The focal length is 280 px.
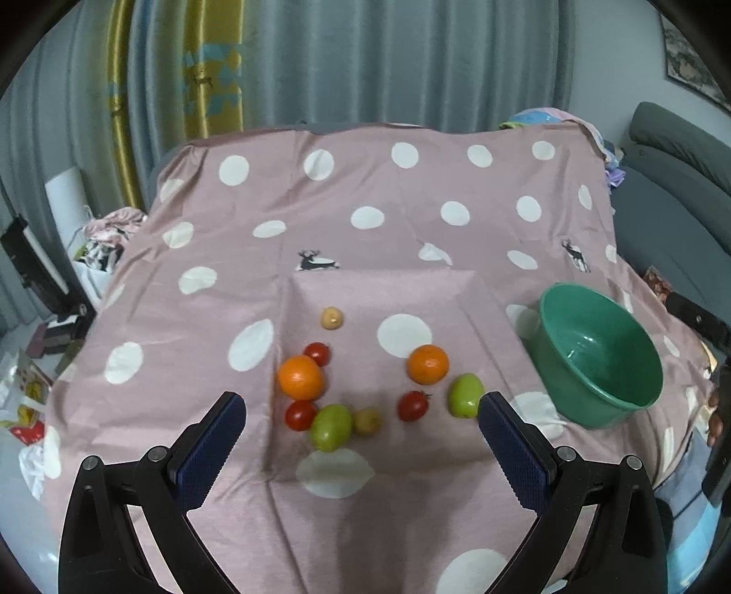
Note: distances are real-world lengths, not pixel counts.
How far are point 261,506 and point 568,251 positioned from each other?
2.395 ft

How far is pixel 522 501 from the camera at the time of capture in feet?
0.200

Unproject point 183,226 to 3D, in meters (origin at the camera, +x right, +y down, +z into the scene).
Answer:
(-0.375, -0.179, 0.485)

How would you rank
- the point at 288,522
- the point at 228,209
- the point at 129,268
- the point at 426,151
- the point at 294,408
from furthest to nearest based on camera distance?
the point at 426,151
the point at 228,209
the point at 129,268
the point at 294,408
the point at 288,522

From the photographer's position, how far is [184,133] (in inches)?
28.04

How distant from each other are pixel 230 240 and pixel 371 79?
802 mm

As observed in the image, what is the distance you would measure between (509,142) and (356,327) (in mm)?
661

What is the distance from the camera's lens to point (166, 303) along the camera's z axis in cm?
35.8

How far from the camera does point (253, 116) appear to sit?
75.8 cm

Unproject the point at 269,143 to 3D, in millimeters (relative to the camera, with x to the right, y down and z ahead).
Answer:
(-203, -367, 513)

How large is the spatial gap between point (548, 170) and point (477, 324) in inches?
21.61

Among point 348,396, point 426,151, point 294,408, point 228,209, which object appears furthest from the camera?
point 426,151

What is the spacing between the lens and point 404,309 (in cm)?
37.7

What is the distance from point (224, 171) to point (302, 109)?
0.494 metres

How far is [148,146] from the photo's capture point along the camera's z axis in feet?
2.006

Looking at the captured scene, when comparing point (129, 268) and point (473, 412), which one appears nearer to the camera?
point (473, 412)

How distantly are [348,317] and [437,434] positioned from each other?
0.603 ft

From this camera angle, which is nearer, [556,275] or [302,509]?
[302,509]

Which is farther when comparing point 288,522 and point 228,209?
point 228,209

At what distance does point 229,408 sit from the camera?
0.298 ft

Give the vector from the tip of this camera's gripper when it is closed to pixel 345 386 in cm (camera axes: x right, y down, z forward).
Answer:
(-1.8, 4.4, 15.8)

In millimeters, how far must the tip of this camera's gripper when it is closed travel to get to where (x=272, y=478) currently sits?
129

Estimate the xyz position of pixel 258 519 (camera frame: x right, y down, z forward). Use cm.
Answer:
(-7.8, 15.6, 15.7)

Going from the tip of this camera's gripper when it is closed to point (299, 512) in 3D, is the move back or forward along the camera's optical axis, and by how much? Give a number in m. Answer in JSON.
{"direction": "forward", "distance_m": 0.038}

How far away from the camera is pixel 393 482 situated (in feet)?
0.603

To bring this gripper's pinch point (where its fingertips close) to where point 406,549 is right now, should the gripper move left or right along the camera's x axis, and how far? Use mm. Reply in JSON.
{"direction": "right", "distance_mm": 32}

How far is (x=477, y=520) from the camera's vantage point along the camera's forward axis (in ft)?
0.556
